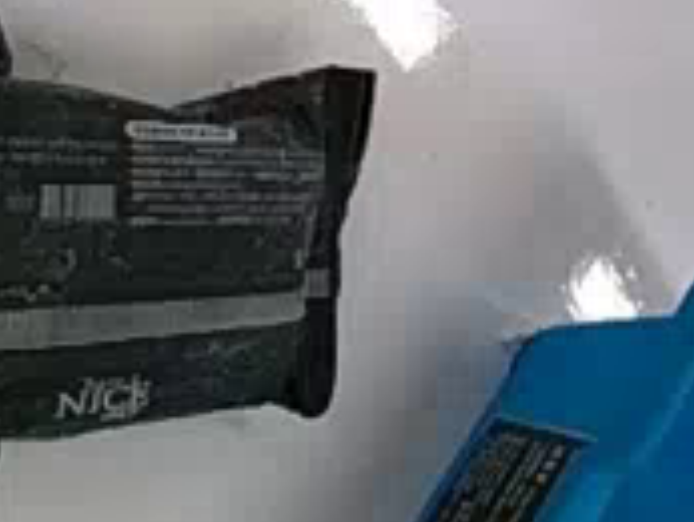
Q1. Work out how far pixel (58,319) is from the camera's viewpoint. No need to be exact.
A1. 0.16 m.

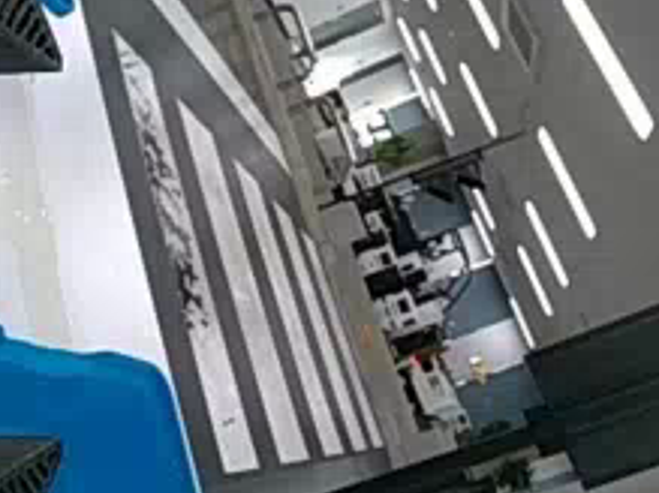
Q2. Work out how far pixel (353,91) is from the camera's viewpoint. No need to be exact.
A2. 8.05 m.

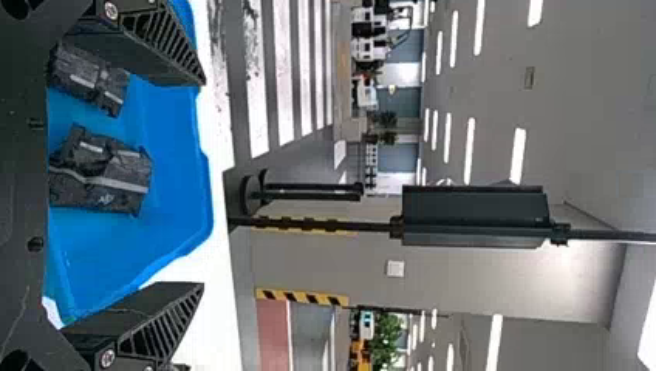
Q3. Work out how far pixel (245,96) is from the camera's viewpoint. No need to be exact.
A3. 2.56 m.

